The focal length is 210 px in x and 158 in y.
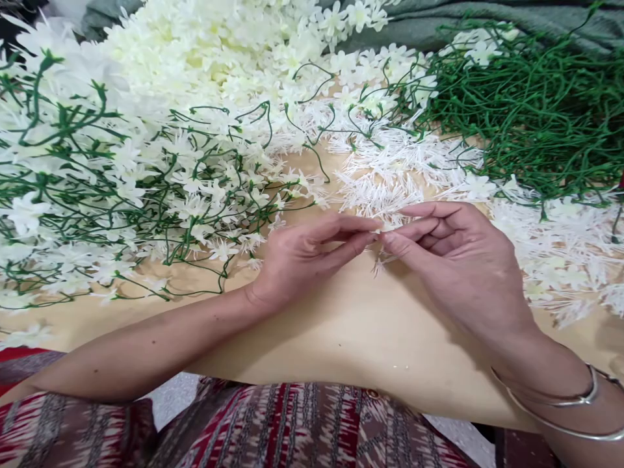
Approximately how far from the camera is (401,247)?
0.179 metres

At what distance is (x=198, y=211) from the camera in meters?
0.179

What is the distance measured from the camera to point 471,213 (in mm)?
175

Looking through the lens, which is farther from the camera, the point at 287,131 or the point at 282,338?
the point at 287,131

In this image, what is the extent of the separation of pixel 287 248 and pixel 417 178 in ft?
0.686

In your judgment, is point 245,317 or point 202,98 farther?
point 202,98

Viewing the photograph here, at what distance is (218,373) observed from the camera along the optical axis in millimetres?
215

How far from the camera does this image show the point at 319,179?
0.245 meters

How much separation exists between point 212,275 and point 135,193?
0.465 feet

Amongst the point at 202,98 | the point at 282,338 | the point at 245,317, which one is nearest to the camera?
the point at 245,317

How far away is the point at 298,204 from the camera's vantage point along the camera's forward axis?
0.849ft

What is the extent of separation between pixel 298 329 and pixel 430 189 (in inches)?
10.40

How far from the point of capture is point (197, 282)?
0.774 feet

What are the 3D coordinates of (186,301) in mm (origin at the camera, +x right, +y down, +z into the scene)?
(-151, 106, 232)

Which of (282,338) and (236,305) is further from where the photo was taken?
(282,338)

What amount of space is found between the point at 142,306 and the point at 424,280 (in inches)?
11.93

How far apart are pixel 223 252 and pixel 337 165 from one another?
199 mm

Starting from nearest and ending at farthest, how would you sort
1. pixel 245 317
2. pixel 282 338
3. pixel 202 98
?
pixel 245 317 → pixel 282 338 → pixel 202 98

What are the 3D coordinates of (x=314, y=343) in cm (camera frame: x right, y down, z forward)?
(0.1, 15.8, 22.4)

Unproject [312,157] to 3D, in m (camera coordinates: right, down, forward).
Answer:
(-0.001, -0.131, 0.276)

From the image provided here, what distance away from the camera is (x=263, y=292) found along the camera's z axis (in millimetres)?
178

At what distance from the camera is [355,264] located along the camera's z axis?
245mm

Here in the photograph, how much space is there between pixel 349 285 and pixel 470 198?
187 mm
